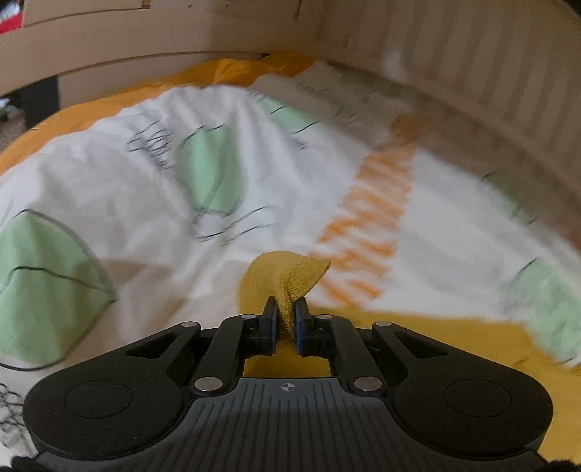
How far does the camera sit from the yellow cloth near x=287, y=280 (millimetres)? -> It's roughly 135 millimetres from the lens.
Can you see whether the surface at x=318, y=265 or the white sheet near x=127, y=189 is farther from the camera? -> It's the white sheet near x=127, y=189.
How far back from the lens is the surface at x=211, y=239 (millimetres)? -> Roughly 271 millimetres.
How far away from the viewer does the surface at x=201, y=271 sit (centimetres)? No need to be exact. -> About 25 centimetres from the camera.
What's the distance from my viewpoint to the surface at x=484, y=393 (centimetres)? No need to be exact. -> It's 5 centimetres away.
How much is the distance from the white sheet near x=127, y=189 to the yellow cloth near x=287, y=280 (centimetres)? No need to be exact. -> Somewhere around 18 centimetres.
